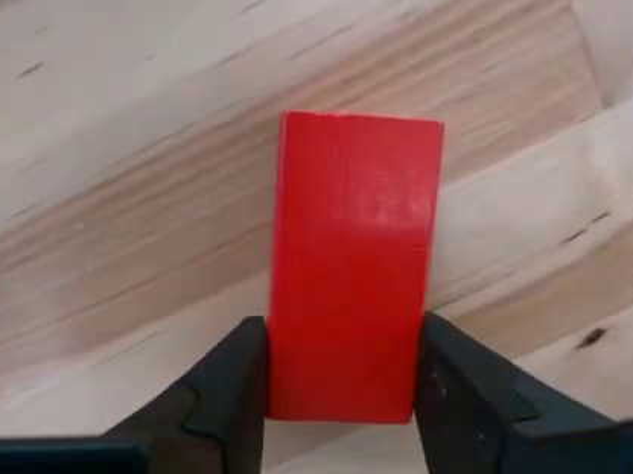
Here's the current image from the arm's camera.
* **the red block tip-to-tip length:** 2.3 in
* **the red block width across:** 1.1 in
* **the red block distance from viewpoint:** 3.6 in
